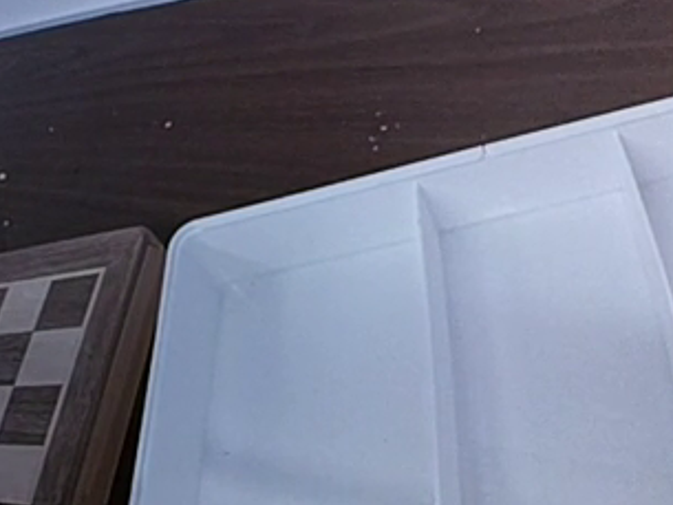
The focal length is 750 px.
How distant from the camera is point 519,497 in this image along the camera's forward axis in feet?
0.766

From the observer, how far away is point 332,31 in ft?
1.428

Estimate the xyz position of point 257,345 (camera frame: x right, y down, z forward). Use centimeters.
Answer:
(-3.3, 3.9, 31.0)

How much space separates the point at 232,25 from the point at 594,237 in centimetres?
29.9

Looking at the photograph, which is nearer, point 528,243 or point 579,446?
point 579,446

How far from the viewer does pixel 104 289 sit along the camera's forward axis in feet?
1.088

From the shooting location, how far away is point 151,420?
259 millimetres

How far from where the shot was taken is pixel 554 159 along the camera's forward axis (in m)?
0.277

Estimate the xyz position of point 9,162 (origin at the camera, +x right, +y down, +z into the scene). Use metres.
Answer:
(-0.228, -0.064, 0.489)

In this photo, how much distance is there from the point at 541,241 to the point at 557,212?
14mm

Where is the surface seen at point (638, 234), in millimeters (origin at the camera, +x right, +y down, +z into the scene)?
(112, -6, 264)

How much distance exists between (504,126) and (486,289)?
0.091 m

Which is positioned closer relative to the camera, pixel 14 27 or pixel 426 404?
pixel 426 404

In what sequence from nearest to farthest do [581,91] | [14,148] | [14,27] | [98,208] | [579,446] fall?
[579,446] → [581,91] → [98,208] → [14,148] → [14,27]

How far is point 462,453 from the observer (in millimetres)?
250

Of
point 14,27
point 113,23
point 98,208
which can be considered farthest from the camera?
point 14,27

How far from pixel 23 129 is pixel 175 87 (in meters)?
0.137

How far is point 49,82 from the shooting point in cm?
53.8

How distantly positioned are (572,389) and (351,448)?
3.20 inches

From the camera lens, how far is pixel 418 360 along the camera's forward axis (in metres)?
0.279

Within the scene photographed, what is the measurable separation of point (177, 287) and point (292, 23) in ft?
0.738

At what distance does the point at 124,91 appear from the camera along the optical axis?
0.481m

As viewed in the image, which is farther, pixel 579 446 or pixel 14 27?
pixel 14 27
